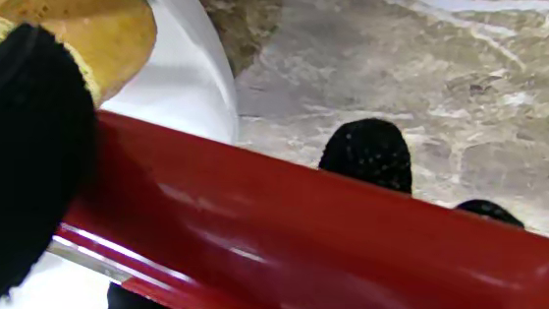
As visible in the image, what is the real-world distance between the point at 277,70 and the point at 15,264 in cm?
19.9

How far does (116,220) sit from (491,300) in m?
0.061

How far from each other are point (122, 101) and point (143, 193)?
175 millimetres

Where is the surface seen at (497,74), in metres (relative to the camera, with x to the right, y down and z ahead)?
(0.082, -0.029, 0.222)

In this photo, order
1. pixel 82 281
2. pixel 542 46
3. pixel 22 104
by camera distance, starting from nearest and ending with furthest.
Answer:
1. pixel 22 104
2. pixel 542 46
3. pixel 82 281

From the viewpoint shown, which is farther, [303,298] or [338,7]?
[338,7]

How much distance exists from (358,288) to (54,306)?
1.784 feet

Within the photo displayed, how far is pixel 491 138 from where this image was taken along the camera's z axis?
261 millimetres

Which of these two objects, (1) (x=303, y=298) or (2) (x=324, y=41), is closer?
(1) (x=303, y=298)

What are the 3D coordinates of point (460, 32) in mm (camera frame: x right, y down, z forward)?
(64, -41, 208)

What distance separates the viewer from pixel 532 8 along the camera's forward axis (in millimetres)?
191

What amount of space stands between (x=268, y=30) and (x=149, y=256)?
0.154 m

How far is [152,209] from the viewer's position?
93 mm

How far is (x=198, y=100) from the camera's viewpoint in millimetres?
239

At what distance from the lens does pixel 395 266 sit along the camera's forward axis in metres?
0.080

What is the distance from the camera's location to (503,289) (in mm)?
77

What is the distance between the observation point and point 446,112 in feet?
0.824

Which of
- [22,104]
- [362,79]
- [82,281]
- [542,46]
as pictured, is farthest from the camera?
[82,281]

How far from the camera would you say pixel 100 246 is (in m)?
0.096

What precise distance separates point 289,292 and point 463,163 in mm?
220

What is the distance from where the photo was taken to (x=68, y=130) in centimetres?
7.6

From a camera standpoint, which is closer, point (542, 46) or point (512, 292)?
point (512, 292)

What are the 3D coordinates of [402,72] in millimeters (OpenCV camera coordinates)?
(50, -32, 234)
